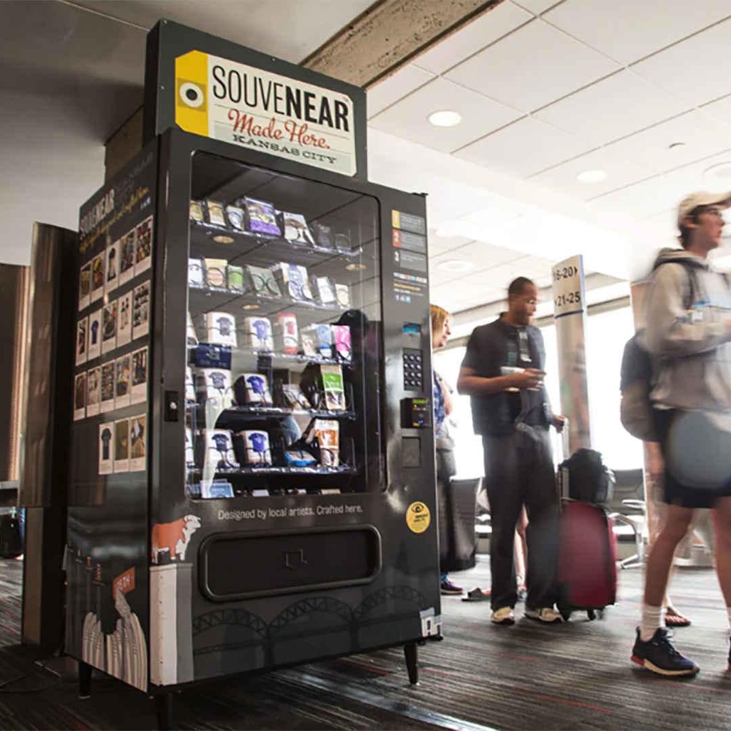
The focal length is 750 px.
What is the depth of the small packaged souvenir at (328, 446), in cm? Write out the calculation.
Edges: (327, 419), (326, 467)
Real span ≈ 17.0 cm
Span in the image = sqrt((327 - 326)^2 + (467 - 419)^2) = 48 px
Depth = focal length * real span / span in the image = 750 * 17.0 / 48 = 265.6 cm
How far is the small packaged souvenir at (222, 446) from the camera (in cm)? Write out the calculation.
Edges: (221, 429), (221, 469)
Real span ≈ 12.9 cm
Span in the image = 469 - 429 = 40 px
Depth = focal length * real span / span in the image = 750 * 12.9 / 40 = 241.9 cm
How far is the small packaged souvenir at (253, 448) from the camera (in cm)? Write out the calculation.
Edges: (235, 448), (270, 449)
Real span ≈ 11.7 cm
Span in the image = sqrt((270 - 235)^2 + (449 - 448)^2) = 35 px
Depth = focal length * real span / span in the image = 750 * 11.7 / 35 = 250.7 cm
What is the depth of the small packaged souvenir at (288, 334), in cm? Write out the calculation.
Edges: (286, 313), (288, 354)
Real span ≈ 14.8 cm
Span in the image = sqrt((288 - 286)^2 + (354 - 313)^2) = 41 px
Depth = focal length * real span / span in the image = 750 * 14.8 / 41 = 270.7 cm
